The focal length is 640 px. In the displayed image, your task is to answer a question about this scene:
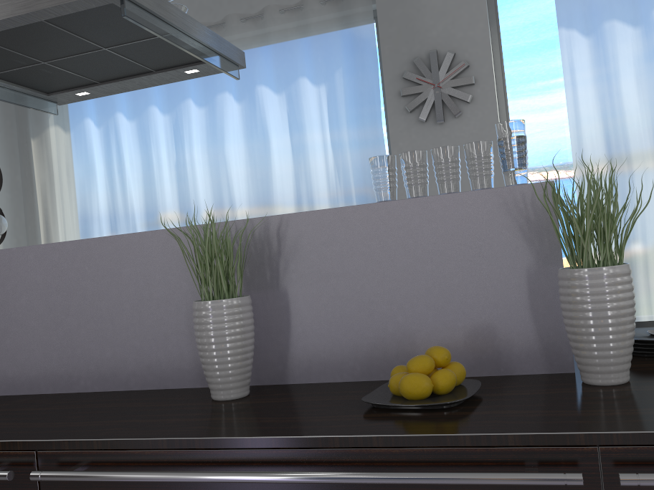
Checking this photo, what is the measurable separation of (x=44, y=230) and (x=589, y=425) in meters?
5.25

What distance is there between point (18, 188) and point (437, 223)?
5.04m

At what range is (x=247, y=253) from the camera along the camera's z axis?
171 cm

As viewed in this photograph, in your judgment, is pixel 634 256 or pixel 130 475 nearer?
pixel 130 475

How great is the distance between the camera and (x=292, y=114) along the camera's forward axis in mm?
4780

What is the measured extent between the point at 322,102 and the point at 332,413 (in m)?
3.67

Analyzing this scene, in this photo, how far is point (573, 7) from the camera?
420 cm

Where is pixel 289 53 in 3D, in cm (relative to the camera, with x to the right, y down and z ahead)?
(-28, -145, 481)

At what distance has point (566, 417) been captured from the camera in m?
1.11

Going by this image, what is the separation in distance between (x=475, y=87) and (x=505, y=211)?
120 inches

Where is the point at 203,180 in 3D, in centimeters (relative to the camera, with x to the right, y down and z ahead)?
(-97, -50, 501)

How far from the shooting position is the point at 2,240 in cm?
451

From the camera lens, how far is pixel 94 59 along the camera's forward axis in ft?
8.20

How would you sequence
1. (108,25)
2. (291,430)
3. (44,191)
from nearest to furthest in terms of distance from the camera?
(291,430) → (108,25) → (44,191)

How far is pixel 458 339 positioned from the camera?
5.06 feet

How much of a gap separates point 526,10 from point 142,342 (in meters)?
3.83

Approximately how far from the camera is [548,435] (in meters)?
1.03

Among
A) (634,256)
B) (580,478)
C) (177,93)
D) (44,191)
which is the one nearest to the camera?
(580,478)

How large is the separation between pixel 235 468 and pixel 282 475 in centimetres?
12

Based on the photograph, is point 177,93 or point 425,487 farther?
point 177,93

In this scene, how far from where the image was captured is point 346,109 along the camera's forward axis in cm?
471

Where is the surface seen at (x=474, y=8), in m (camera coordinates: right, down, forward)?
(1.00, -1.61, 4.32)

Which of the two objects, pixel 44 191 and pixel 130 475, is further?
pixel 44 191
